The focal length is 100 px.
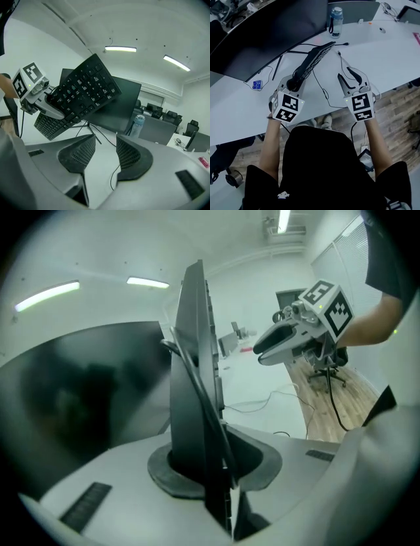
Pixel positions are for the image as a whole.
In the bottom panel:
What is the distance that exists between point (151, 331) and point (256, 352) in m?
0.35

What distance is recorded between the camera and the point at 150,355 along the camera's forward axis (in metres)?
0.30

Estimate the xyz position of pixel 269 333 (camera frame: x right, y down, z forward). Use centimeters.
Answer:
(12.8, -9.4, 18.7)

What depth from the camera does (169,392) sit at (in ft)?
1.20

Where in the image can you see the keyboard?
[204,328]

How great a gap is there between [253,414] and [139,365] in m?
0.44

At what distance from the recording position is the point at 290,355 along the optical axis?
0.429ft

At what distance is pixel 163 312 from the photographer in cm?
326.7

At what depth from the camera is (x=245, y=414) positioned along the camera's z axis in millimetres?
385

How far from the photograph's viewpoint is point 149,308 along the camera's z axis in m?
2.77

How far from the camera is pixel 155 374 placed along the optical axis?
0.31 meters

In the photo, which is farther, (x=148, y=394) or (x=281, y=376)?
(x=281, y=376)

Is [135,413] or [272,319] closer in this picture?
[135,413]

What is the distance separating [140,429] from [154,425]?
0.05m

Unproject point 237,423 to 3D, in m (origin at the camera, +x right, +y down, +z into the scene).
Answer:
(0.104, 0.183, 0.357)

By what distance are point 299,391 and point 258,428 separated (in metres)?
1.69

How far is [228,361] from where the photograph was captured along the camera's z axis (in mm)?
1071

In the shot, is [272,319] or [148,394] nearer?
[148,394]
